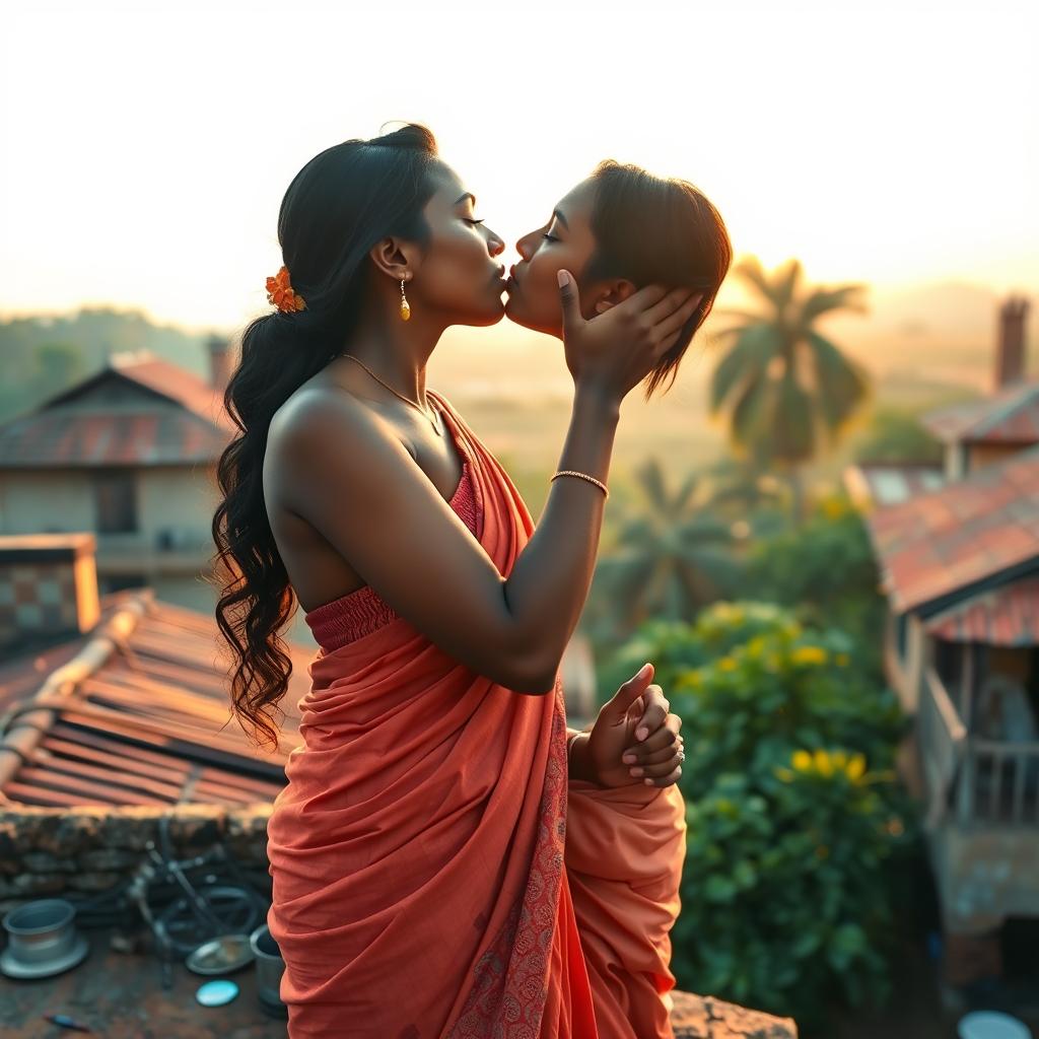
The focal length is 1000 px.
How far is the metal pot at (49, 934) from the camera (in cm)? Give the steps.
Opposite edges: (0, 952), (87, 952)
Physical size ~ 30.0 cm
Size in pixels = 87 - 0 = 87 px
Distance = focal length * physical size / size in pixels = 1000 * 30.0 / 87 = 344.8 cm
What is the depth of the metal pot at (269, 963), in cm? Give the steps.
Opposite edges: (261, 925), (277, 1011)
Physical size ~ 27.4 cm
Size in pixels = sqrt((277 - 261)**2 + (1011 - 925)**2) = 87 px
Distance = focal length * physical size / size in pixels = 1000 * 27.4 / 87 = 314.9 cm
